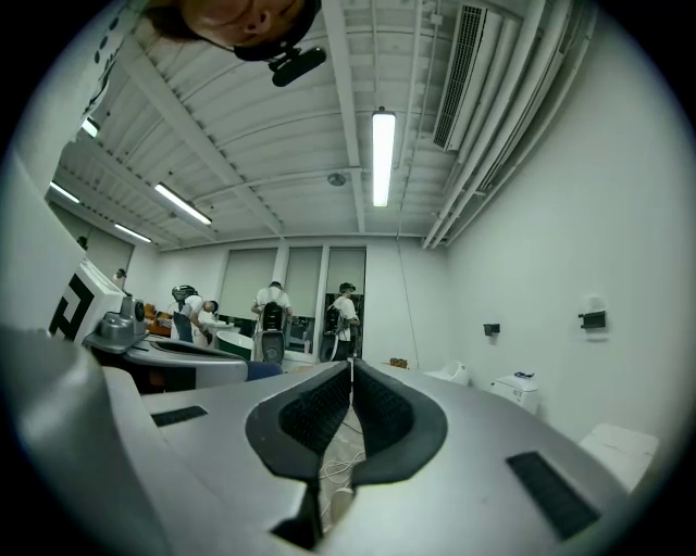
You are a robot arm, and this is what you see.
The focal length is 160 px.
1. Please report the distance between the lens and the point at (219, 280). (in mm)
3378 millimetres
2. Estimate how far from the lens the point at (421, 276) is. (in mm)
2935 millimetres
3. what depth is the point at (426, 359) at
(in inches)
100.3 inches
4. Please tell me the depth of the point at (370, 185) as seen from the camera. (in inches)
85.2 inches
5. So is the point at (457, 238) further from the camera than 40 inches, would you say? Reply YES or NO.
YES
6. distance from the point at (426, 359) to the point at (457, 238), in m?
2.172 metres
